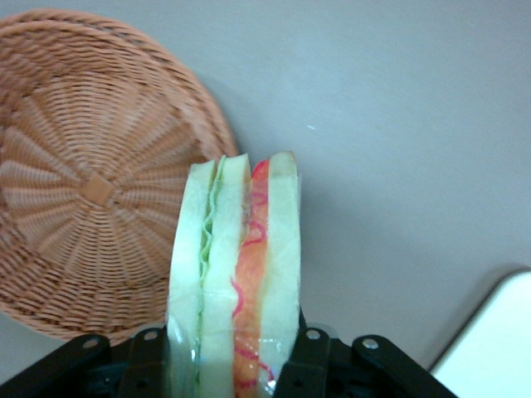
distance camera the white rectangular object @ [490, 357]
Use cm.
34.2cm.
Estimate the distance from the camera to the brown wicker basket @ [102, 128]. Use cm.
30.0cm.
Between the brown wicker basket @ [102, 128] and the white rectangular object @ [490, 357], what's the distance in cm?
45.9cm.
